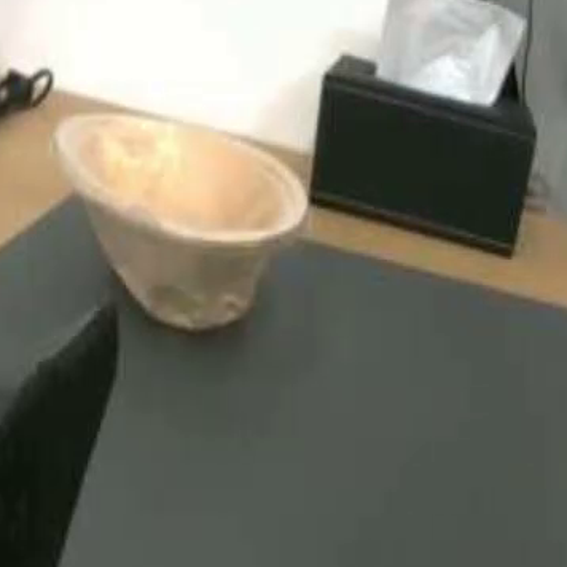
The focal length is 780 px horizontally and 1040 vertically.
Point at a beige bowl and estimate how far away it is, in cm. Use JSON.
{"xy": [230, 199], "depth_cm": 54.8}
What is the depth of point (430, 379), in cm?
49.1
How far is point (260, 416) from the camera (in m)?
0.42
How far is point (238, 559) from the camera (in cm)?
32.7
